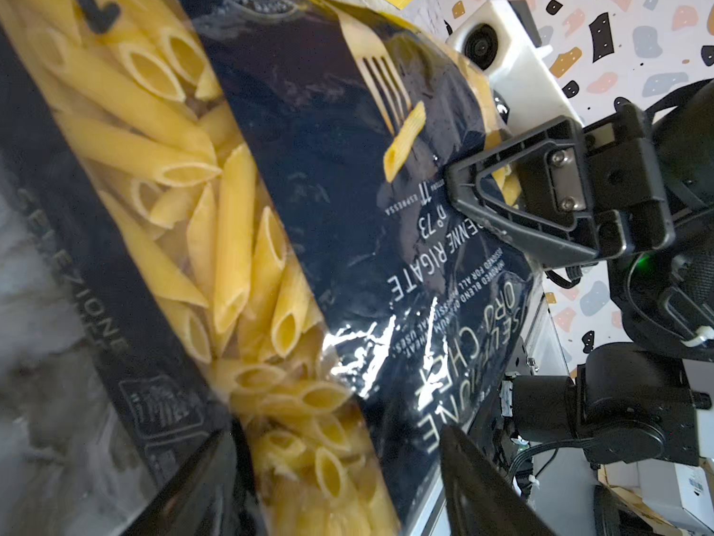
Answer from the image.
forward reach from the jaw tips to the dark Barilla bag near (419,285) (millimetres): 31
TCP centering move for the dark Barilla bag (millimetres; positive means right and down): 28, -35
